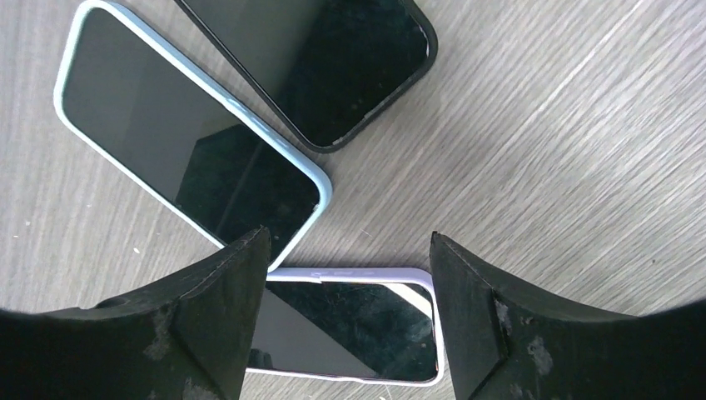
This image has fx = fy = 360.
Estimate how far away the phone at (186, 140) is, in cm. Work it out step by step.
Physical span ≈ 15.4 cm
Opposite edges: (67, 43), (302, 235)
Span in pixels = √((302 - 67)² + (235 - 43)²) = 303 px
Depth = focal length · physical span / span in pixels = 360 · 15.4 / 303 = 18.3 cm
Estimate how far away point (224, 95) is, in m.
0.172
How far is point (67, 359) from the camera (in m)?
0.049
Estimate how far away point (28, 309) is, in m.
0.298
